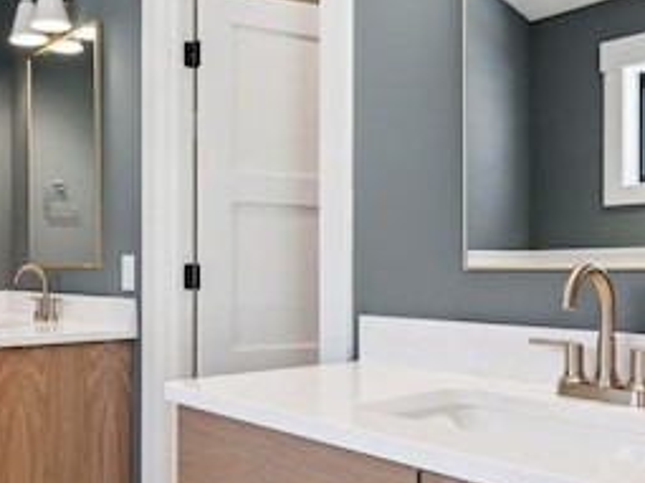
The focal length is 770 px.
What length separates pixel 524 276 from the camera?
1468 mm

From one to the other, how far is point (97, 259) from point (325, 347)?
3.91ft

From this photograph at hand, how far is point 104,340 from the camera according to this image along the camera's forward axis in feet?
7.78

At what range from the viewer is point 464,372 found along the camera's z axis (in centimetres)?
150

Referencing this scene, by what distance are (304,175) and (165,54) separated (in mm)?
642

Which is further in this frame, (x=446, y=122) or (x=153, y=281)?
(x=153, y=281)

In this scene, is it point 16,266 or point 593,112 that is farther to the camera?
point 16,266

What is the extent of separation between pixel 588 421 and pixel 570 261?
12.4 inches

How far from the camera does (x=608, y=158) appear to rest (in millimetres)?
1402

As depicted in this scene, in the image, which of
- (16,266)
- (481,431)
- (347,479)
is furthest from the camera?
(16,266)

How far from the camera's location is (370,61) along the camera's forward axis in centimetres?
175

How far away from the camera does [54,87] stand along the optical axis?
9.58 feet

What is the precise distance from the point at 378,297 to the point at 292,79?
1.21m

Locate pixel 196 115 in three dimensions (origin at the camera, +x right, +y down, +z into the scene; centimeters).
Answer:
(-41, -39, 241)

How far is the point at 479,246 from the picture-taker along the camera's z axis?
1543 mm

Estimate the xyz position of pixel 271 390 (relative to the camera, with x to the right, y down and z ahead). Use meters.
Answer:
(-0.09, 0.24, 1.22)

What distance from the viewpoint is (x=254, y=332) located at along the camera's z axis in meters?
2.55

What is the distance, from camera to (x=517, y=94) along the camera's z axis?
59.4 inches

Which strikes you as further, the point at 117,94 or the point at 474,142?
the point at 117,94

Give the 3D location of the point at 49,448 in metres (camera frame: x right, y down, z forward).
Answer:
(-0.83, 0.63, 2.20)

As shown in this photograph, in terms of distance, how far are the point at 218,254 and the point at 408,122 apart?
977mm

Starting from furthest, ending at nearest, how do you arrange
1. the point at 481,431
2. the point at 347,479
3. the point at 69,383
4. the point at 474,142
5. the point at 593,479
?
the point at 69,383 > the point at 474,142 > the point at 481,431 > the point at 347,479 > the point at 593,479

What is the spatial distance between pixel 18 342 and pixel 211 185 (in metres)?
0.77
